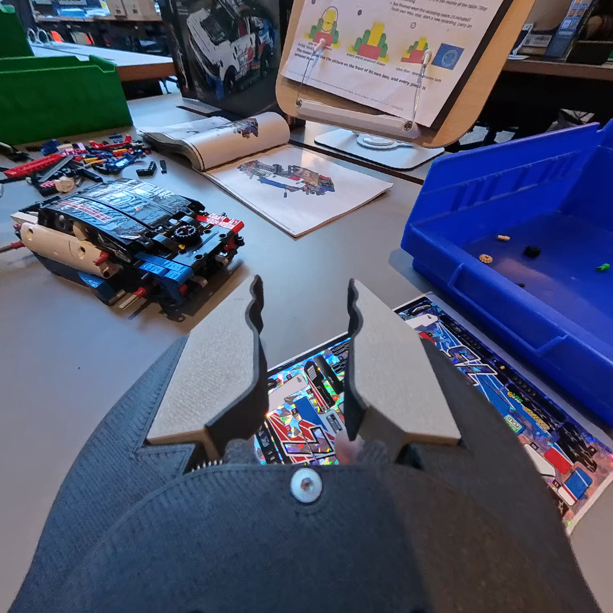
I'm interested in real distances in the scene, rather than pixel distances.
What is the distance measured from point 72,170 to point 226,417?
527 millimetres

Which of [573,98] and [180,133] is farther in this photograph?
[573,98]

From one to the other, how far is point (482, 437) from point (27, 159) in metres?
0.72

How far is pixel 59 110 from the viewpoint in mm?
508

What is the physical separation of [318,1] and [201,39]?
384 millimetres

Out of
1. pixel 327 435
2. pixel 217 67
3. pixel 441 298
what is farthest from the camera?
pixel 217 67

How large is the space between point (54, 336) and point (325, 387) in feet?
0.73

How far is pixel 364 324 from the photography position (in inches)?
3.89

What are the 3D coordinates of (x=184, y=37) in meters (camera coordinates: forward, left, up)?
(0.656, 0.305, 0.675)

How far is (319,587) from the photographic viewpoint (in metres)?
0.04

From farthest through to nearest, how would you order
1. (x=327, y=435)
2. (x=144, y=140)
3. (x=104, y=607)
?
(x=144, y=140) > (x=327, y=435) > (x=104, y=607)

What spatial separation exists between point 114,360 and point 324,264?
0.665ft

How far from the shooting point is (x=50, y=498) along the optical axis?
0.14m

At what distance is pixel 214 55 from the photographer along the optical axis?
622mm

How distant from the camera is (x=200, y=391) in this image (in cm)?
7.2

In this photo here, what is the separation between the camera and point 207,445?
0.06 meters

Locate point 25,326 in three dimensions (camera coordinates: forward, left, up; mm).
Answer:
(219, 236, -17)

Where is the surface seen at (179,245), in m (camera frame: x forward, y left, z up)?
(0.218, 0.106, 0.050)

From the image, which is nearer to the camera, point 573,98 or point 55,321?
point 55,321

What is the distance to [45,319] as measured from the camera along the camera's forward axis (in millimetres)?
224

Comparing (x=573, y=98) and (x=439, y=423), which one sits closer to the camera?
(x=439, y=423)

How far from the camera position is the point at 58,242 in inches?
8.77

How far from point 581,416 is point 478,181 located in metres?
0.20
